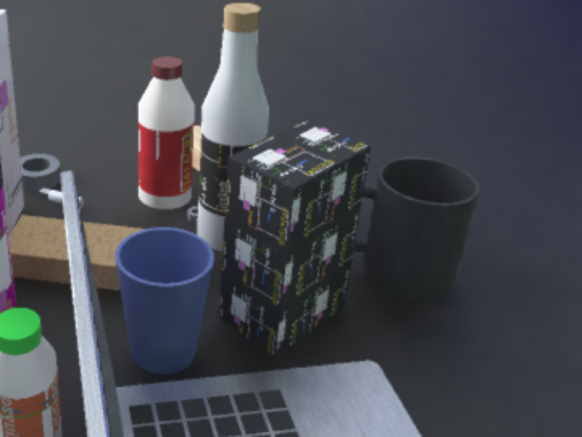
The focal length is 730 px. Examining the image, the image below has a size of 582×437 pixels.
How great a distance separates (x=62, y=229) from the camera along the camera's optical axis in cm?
66.6

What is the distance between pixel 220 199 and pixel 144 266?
0.432 ft

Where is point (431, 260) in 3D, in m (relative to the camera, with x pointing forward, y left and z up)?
(0.666, -0.113, -0.034)

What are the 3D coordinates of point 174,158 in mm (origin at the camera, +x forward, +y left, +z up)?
(735, 116, 59)

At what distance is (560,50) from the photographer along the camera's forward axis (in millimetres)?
1273

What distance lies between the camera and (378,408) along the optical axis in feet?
1.831

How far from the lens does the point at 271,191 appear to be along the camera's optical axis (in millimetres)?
534

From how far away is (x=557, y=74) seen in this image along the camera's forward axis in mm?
1180

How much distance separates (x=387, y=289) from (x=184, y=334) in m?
0.214

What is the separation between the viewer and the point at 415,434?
54.4 centimetres

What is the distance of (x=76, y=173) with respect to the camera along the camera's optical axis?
0.807 metres

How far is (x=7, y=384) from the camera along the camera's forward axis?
44.4 centimetres
